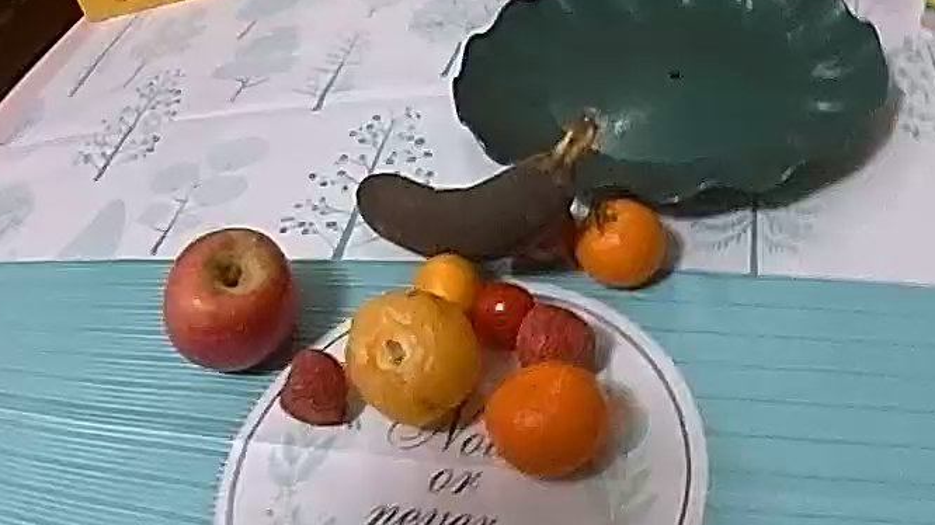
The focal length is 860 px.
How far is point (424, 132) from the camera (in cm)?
48.7
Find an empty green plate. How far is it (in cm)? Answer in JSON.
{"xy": [675, 86], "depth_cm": 46.8}
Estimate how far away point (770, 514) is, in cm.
31.5
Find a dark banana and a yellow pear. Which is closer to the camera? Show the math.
Dark banana: pixel (458, 215), depth ≈ 37.3 cm
Yellow pear: pixel (412, 355), depth ≈ 32.8 cm
Comparison: 32.8 < 37.3
Answer: yellow pear
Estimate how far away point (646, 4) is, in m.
0.522
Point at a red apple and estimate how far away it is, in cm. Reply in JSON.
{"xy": [229, 299], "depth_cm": 35.9}
